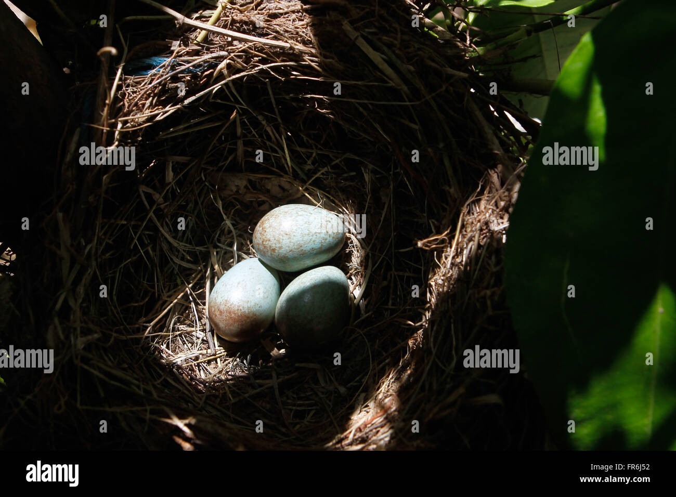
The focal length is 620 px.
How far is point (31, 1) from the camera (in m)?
0.167
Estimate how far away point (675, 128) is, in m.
0.119
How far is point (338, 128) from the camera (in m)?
0.198
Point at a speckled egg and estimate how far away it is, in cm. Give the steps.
Location: (298, 236)
Opposite edges: (254, 242), (344, 231)
Size in pixels = sqrt((344 - 254)^2 + (242 - 231)^2) = 91 px
True size: about 2.8 cm
Distance = focal length * true size / size in pixels = 620 * 2.8 / 91 = 19.1 cm
